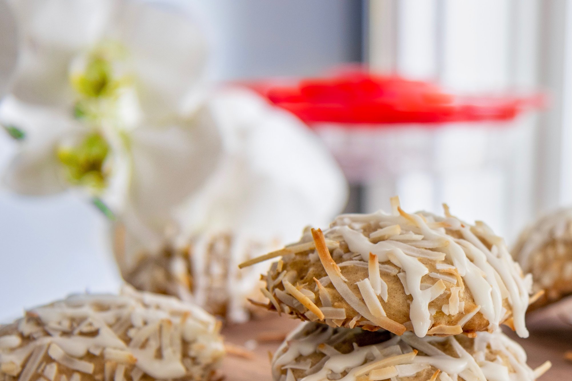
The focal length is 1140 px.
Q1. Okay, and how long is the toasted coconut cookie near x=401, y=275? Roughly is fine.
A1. 0.06 m.

